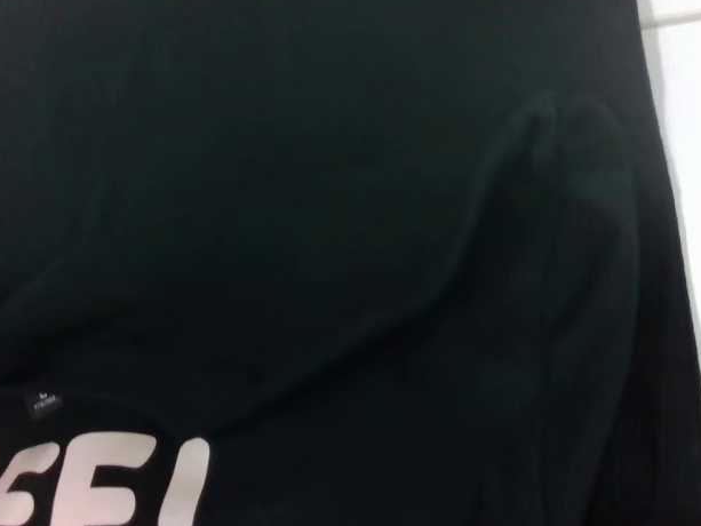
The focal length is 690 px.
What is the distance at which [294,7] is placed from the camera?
35.5 cm

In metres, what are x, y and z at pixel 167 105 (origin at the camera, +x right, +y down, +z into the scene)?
(-0.093, -0.080, 0.355)

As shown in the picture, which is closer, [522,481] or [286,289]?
[522,481]

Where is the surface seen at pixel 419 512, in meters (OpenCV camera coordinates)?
(0.022, 0.079, 0.221)

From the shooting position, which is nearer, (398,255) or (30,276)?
(398,255)

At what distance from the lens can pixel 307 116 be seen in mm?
318

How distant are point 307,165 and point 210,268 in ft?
0.20

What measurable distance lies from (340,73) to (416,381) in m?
0.15

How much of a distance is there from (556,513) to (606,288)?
76 millimetres

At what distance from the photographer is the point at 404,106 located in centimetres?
30.1

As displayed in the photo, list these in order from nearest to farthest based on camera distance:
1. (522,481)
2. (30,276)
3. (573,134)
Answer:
1. (522,481)
2. (573,134)
3. (30,276)

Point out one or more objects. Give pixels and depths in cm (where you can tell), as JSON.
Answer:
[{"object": "lettering", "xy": [120, 492]}, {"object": "small neck label", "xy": [42, 403], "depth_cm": 29.1}]

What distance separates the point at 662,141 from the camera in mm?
253

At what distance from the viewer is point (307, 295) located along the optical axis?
0.899 feet

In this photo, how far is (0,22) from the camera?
17.88 inches

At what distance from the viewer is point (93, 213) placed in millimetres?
336

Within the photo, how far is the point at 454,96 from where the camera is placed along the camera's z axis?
0.967ft

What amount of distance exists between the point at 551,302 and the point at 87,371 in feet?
0.62
